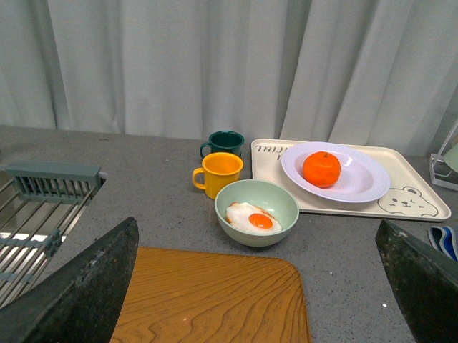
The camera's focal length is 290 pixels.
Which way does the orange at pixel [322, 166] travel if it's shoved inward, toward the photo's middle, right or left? Left.
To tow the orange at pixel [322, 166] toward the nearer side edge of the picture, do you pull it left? No.
